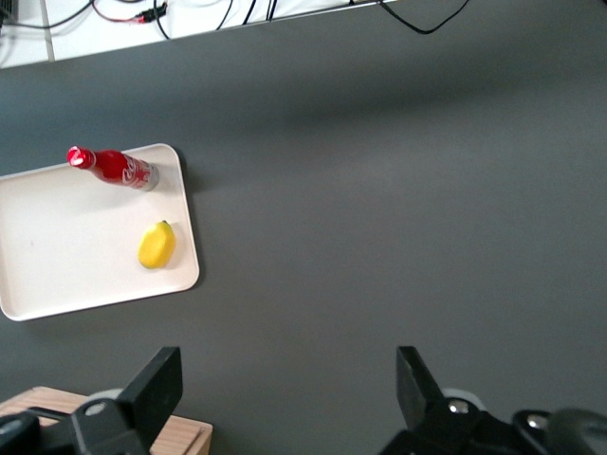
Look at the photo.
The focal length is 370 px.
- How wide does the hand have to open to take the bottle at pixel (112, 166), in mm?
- Somewhere near 50 mm.
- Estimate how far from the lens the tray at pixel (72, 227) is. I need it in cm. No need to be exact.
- The camera is 67 cm from the tray at pixel (72, 227).
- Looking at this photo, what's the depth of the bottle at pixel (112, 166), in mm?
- About 525 mm.
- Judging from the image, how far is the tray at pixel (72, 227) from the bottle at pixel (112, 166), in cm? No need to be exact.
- approx 23 cm
